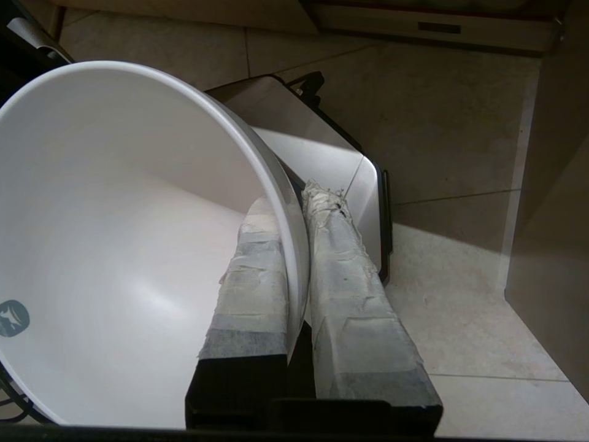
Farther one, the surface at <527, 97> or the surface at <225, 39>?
The surface at <225, 39>.

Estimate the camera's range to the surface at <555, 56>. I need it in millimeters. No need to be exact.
568 mm.

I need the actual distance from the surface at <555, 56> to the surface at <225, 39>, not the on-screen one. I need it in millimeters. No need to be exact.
668 mm.

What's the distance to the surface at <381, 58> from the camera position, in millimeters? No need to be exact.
809 mm.

